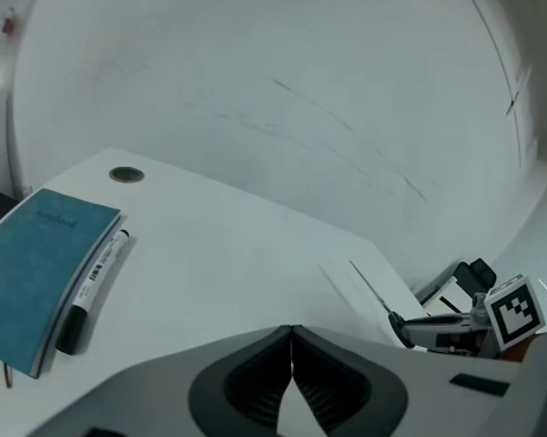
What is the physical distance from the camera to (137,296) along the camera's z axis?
14.6 cm

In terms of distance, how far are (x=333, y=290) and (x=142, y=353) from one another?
0.939 feet

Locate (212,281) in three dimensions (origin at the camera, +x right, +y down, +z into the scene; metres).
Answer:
(-0.076, 0.076, 0.206)

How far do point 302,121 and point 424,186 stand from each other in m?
0.760

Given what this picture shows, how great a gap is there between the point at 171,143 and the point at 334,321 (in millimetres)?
669

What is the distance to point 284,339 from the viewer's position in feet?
0.290

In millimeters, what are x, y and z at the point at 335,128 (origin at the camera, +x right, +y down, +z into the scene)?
(220, -334, 602)

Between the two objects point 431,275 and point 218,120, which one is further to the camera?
point 431,275

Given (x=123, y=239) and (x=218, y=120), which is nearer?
(x=123, y=239)

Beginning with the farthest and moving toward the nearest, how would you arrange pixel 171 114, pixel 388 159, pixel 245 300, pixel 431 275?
pixel 431 275, pixel 388 159, pixel 171 114, pixel 245 300

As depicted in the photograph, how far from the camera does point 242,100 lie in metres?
0.521

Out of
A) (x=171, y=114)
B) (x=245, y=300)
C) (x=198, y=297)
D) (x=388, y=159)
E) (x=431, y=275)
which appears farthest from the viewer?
(x=431, y=275)

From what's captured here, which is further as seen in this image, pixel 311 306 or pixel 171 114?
pixel 171 114

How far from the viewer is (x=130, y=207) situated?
0.779ft

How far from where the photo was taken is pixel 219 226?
30.2 centimetres

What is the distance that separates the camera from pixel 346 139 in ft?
2.053

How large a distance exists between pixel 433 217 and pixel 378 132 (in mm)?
772

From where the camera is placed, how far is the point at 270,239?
33.7 centimetres

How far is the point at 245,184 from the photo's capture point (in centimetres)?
65.9

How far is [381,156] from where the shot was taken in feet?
2.220

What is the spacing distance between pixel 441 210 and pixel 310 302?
1.241m

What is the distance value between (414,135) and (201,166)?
89.6 cm

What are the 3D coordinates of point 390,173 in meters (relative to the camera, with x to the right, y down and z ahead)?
(0.530, -0.219, 0.720)
